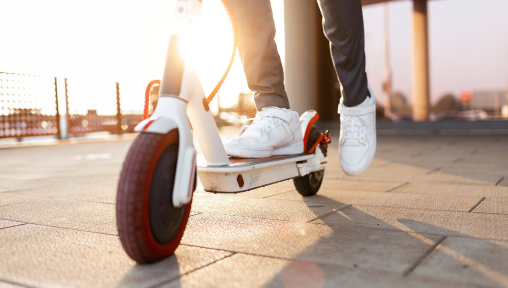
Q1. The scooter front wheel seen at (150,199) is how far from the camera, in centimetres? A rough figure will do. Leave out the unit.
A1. 103

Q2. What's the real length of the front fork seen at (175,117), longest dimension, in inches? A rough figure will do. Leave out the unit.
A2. 12

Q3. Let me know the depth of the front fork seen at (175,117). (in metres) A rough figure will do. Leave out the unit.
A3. 1.10

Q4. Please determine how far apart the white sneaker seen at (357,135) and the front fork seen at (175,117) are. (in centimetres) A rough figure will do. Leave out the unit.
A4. 58

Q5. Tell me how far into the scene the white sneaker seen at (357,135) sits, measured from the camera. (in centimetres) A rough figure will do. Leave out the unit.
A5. 153

